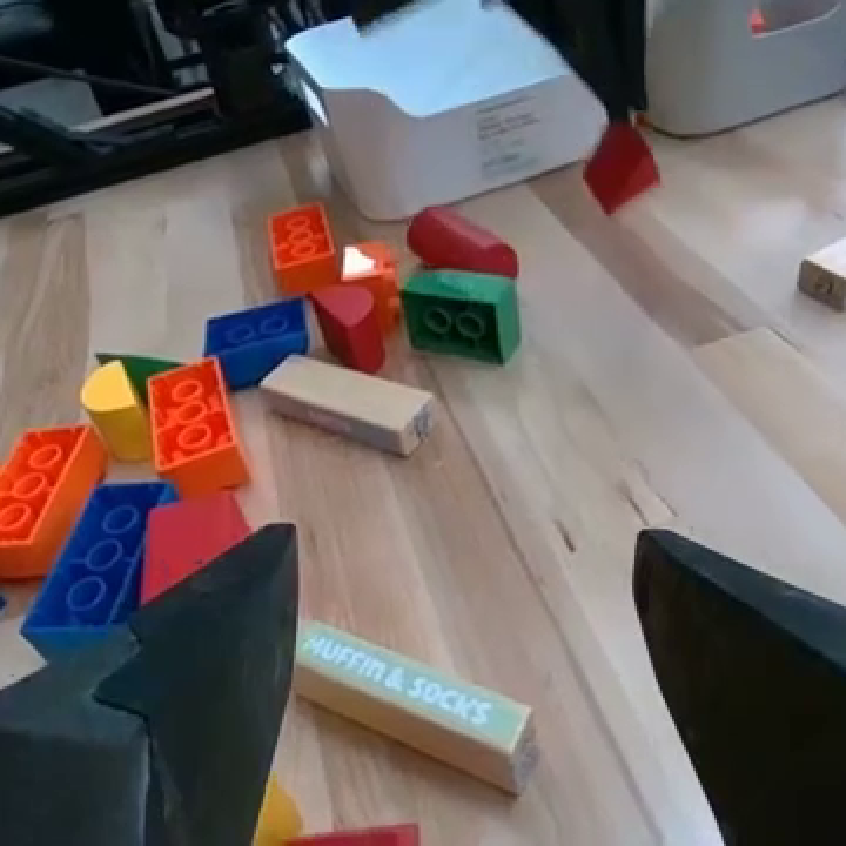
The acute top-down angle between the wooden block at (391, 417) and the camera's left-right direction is 34 deg.
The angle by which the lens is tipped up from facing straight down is 49 deg.
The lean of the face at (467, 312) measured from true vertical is 1 deg.
